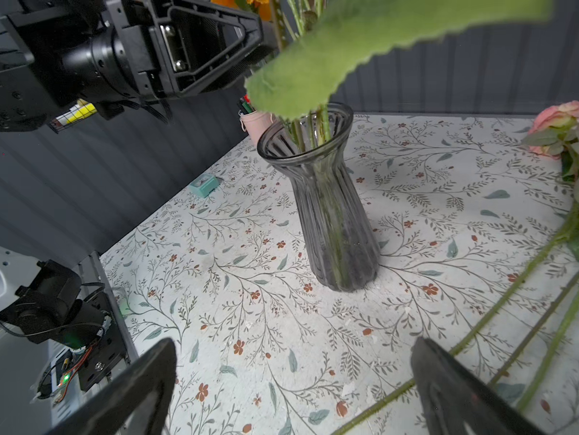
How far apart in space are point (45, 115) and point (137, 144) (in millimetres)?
515

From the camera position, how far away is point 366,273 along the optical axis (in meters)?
0.31

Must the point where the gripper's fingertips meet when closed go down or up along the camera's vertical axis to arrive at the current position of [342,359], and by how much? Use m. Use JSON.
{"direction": "down", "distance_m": 0.106}

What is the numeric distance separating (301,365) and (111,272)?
1.734 ft

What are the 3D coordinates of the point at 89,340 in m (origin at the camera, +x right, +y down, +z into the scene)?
(-0.348, 0.200, 0.441)

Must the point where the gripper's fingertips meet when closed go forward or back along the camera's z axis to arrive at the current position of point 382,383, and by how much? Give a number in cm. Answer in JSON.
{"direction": "forward", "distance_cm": 16.2}

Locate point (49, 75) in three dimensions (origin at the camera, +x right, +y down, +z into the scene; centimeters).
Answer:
(-21.3, -11.7, 22.2)

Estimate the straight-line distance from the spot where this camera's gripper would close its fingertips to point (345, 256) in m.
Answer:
0.21

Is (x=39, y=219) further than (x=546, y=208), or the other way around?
(x=39, y=219)

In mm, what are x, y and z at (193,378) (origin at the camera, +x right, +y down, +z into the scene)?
(-131, 205, 342)

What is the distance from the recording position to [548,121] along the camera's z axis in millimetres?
344

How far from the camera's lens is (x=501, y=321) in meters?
0.25

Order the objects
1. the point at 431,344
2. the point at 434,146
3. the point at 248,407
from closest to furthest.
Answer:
1. the point at 431,344
2. the point at 248,407
3. the point at 434,146

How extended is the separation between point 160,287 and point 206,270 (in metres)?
0.10

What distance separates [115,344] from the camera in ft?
1.40

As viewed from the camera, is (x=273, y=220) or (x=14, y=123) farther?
(x=273, y=220)

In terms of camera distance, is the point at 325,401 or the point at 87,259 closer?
the point at 325,401

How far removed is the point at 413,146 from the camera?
1.631ft

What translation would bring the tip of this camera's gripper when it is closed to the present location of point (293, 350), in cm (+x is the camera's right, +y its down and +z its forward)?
(0.1, 11.0, 21.9)

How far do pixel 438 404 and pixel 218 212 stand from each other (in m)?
0.57

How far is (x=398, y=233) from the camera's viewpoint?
372 mm

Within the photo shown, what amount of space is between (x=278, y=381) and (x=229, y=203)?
40.4cm

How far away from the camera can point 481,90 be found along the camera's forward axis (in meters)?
0.50

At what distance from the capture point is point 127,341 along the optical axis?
0.43 metres

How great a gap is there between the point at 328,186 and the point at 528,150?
38.5 cm

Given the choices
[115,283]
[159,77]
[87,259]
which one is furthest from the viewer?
[87,259]

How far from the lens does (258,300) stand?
0.39 meters
